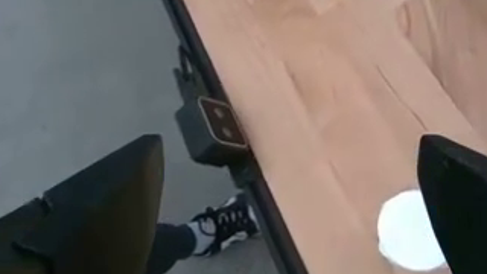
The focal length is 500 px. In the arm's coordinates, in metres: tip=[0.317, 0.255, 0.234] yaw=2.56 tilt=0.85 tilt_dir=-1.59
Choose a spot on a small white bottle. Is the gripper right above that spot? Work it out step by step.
Small white bottle: pixel (411, 230)
Spot straight below the gripper: (476, 210)
Error right in the image ≈ -0.020 m
Error up in the image ≈ -0.013 m
Image right, in the arm's axes = (cos(yaw), sin(yaw)) = (cos(2.56), sin(2.56)) = (-0.836, 0.549)
Image up, in the arm's axes = (-sin(yaw), cos(yaw)) = (-0.549, -0.836)
Move = error right * image right + error up * image up = -0.020 * (-0.836, 0.549) + (-0.013) * (-0.549, -0.836) = (0.024, 0.000) m
Target = tip + move = (0.317, 0.255) + (0.024, 0.000) = (0.341, 0.255) m
Length of the move = sqrt(0.024^2 + 0.000^2) = 0.024 m
Lined up (within 0.02 m)? 0.024 >= 0.02, so no
